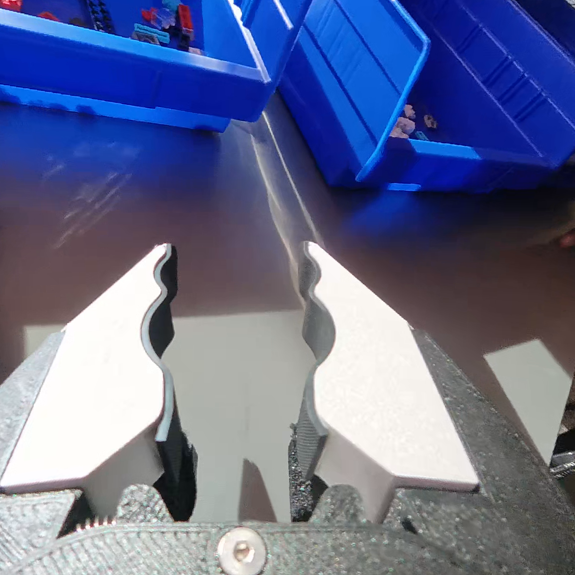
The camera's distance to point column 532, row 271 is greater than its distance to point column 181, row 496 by 215 mm.
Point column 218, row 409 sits 163 mm from the camera.
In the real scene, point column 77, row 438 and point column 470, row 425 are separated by 70 mm, point to point.
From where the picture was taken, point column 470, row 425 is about 75 mm away.
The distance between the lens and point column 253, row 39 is 230 mm.
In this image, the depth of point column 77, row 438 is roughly 64 mm.
